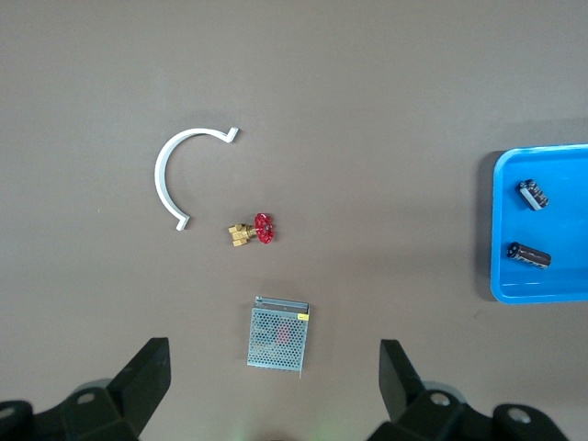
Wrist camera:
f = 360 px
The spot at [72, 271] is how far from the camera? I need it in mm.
655 mm.

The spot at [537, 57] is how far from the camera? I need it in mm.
568 mm.

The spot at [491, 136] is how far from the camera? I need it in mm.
591 mm.

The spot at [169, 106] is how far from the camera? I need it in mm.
599 mm.

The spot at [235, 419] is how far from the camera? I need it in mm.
696 mm.

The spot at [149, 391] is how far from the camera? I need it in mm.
131 mm.

